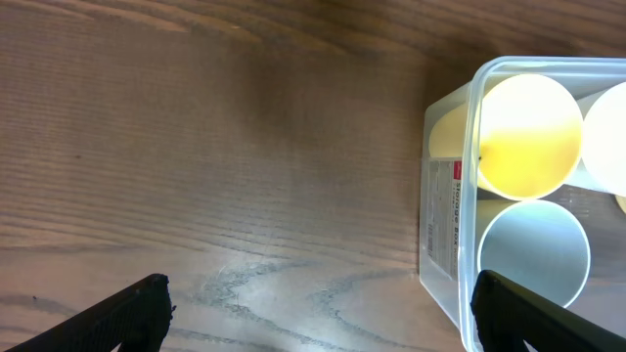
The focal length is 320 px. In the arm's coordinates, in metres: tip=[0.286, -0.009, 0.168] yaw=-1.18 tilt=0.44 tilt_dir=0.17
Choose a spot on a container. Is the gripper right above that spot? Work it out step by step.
Container: pixel (588, 74)
Spot straight below the gripper: (293, 211)
Offset right in the image ~ 0.178 m
Offset up in the image ~ 0.095 m
Image right, in the arm's axes = (cos(yaw), sin(yaw)) = (cos(-1.18), sin(-1.18)) = (0.381, -0.925)
Image up, in the arm's axes = (-sin(yaw), cos(yaw)) = (0.925, 0.381)
Move = offset right * image right + offset up * image up = 0.178 * (0.381, -0.925) + 0.095 * (0.925, 0.381) = (0.156, -0.128) m
New position = tip + move = (0.286, -0.009) + (0.156, -0.128) = (0.442, -0.137) m
Length of the move = sqrt(0.156**2 + (-0.128)**2) = 0.202 m
Lined up (within 0.02 m)? 0.202 >= 0.02, so no
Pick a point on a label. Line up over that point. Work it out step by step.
Label: pixel (444, 167)
Spot straight below the gripper: (293, 211)
Offset right in the image ~ 0.103 m
Offset up in the image ~ 0.038 m
Image right, in the arm's axes = (cos(yaw), sin(yaw)) = (cos(-1.18), sin(-1.18)) = (0.381, -0.925)
Image up, in the arm's axes = (-sin(yaw), cos(yaw)) = (0.925, 0.381)
Move = offset right * image right + offset up * image up = 0.103 * (0.381, -0.925) + 0.038 * (0.925, 0.381) = (0.074, -0.081) m
New position = tip + move = (0.286, -0.009) + (0.074, -0.081) = (0.360, -0.090) m
Length of the move = sqrt(0.074**2 + (-0.081)**2) = 0.110 m
Lined up before moving (within 0.02 m)? 0.110 >= 0.02, so no
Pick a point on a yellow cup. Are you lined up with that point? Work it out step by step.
Yellow cup: pixel (531, 116)
Spot straight below the gripper: (293, 211)
Offset right in the image ~ 0.165 m
Offset up in the image ~ 0.074 m
Image right, in the arm's axes = (cos(yaw), sin(yaw)) = (cos(-1.18), sin(-1.18)) = (0.381, -0.925)
Image up, in the arm's axes = (-sin(yaw), cos(yaw)) = (0.925, 0.381)
Move = offset right * image right + offset up * image up = 0.165 * (0.381, -0.925) + 0.074 * (0.925, 0.381) = (0.131, -0.124) m
New position = tip + move = (0.286, -0.009) + (0.131, -0.124) = (0.417, -0.133) m
Length of the move = sqrt(0.131**2 + (-0.124)**2) = 0.180 m
Lined up (within 0.02 m)? 0.180 >= 0.02, so no
